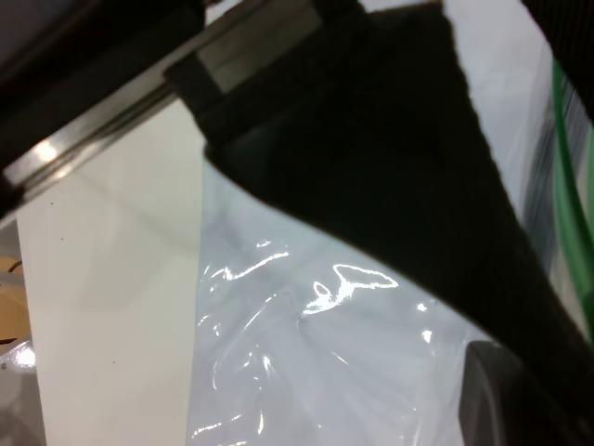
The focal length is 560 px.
### Does the spot at pixel (38, 268) appear deeper in the image than the spot at pixel (128, 427)?
yes

### how about the spot at pixel (109, 352), is it farther than 67 cm from the camera
no

### Please give distance of the spot at pixel (38, 268) from the spot at pixel (140, 345).
10.0 cm

### I'd like the distance from the camera to the spot at pixel (140, 345).
29.1 cm

### Which object has the greater depth, the spot at pixel (117, 389) or the spot at pixel (42, 238)?
the spot at pixel (42, 238)

### If I'm looking through this camera, how far away is the spot at pixel (28, 256)?
35.2 cm

### I need the actual distance from the spot at pixel (117, 389) to the spot at pixel (28, 256), not the on-screen one.
11.5 cm

### What's the spatial distance between the spot at pixel (109, 352) and the spot at pixel (128, 427)?
4.1 cm

